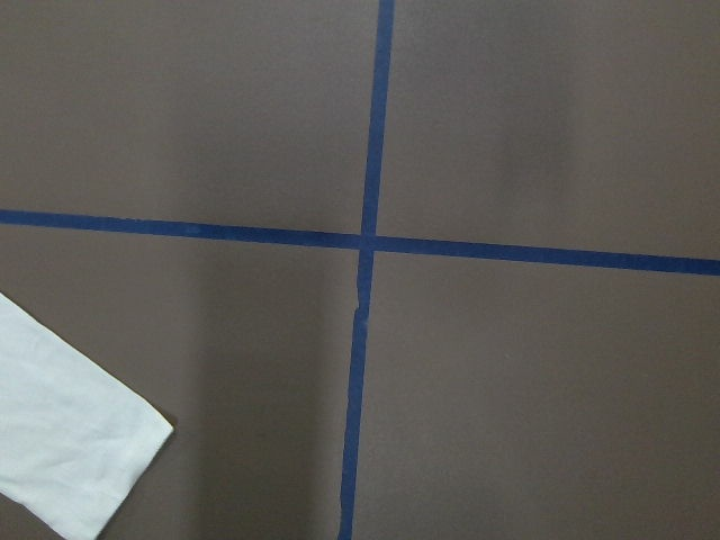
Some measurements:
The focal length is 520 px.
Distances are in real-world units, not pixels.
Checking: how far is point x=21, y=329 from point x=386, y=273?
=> roughly 263 mm
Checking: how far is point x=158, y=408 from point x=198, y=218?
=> roughly 137 mm
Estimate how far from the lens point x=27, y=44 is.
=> roughly 360 mm
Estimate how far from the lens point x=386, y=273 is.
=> roughly 350 mm
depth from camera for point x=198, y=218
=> roughly 357 mm
